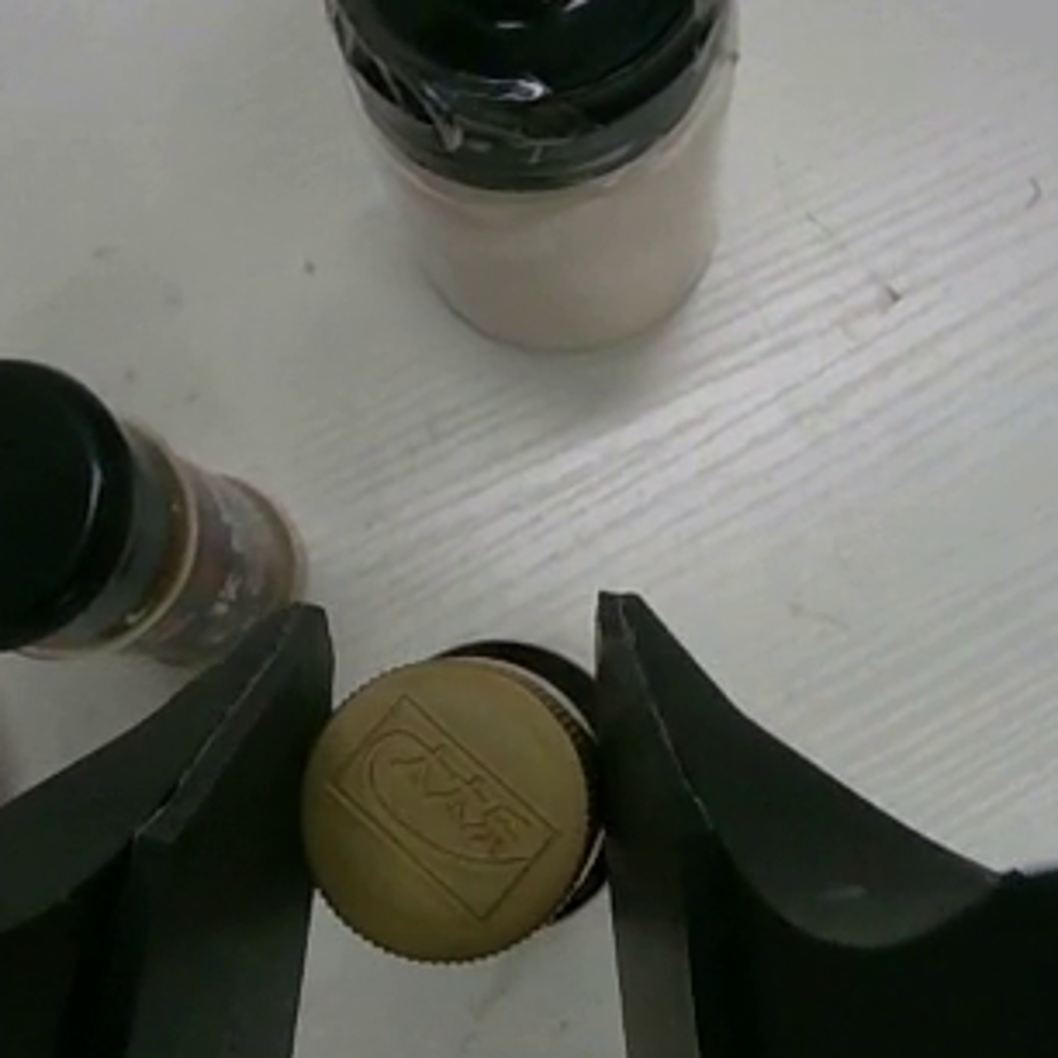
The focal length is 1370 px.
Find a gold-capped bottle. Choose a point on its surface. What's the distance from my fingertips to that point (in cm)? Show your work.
Where the fingertips would meet: pixel (461, 631), depth ≈ 14.9 cm
Gold-capped bottle: pixel (447, 810), depth ≈ 11.5 cm
Ahead = object depth - fingertip depth = 11.5 - 14.9 = -3.4 cm
Right of the fingertips ≈ 0.0 cm
Down from the fingertips ≈ 1.1 cm
Distance = √(ahead² + right² + down²) = √((-3.4)² + 0.0² + 1.1²) = 3.6 cm
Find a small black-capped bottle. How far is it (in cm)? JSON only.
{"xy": [36, 520], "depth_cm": 18.1}
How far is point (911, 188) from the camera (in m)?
0.289
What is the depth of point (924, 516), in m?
0.276
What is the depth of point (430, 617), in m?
0.281
